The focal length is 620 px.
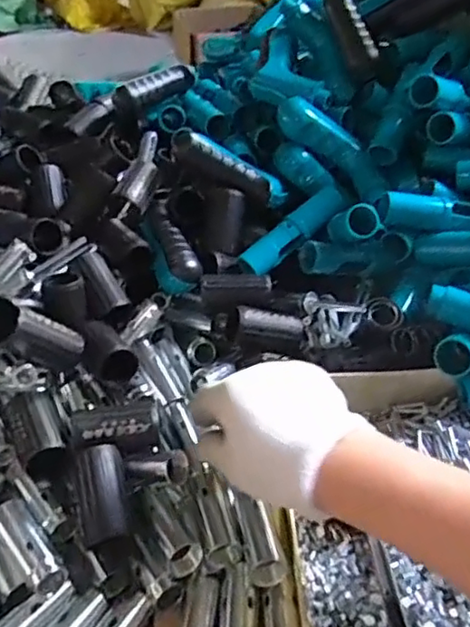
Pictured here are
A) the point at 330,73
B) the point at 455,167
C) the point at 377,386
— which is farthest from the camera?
the point at 330,73

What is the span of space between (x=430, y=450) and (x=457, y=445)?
2.0cm

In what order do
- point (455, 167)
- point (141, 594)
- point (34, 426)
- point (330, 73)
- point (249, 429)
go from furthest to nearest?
point (330, 73) > point (455, 167) > point (34, 426) > point (141, 594) > point (249, 429)

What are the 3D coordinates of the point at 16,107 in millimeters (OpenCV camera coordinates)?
(-264, -250, 753)

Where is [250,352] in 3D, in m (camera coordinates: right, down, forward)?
(0.014, 0.032, 0.537)

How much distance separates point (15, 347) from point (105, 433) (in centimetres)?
9.5

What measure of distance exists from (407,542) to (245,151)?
42.9cm

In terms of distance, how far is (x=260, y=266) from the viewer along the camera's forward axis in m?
0.569

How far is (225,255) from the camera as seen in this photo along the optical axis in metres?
0.576

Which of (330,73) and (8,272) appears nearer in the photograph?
(8,272)

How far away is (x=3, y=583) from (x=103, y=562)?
64 millimetres

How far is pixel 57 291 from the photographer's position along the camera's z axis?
0.526 m

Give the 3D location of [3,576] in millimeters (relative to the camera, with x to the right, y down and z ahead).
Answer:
(-152, 172, 431)

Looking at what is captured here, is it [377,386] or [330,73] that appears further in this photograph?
[330,73]

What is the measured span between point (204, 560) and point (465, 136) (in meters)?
0.441

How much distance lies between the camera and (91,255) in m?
0.556

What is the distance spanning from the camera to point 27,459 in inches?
17.37

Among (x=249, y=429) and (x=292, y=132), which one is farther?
(x=292, y=132)

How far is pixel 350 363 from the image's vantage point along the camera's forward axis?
0.516 meters

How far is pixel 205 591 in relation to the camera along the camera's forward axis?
407 millimetres

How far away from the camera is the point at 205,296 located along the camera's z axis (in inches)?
21.92

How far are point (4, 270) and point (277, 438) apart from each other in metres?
0.303

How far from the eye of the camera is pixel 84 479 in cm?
43.1
